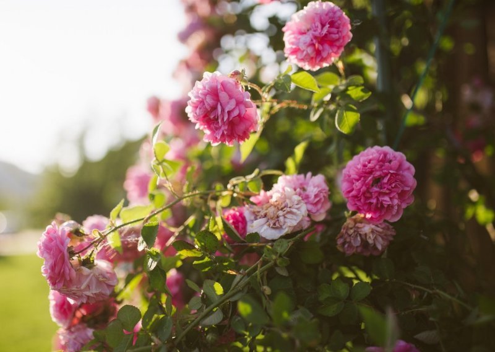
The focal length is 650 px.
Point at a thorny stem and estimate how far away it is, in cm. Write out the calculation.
Location: (150, 215)
Endpoints: (75, 253), (231, 191)
Apparent size = √((231 − 75)² + (253 − 191)²) = 168 px
Real size ≈ 15.0 cm
Depth = focal length × real size / apparent size = 650 × 15.0 / 168 = 58.0 cm
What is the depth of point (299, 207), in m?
0.57
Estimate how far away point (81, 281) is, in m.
0.56
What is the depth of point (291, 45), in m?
0.59
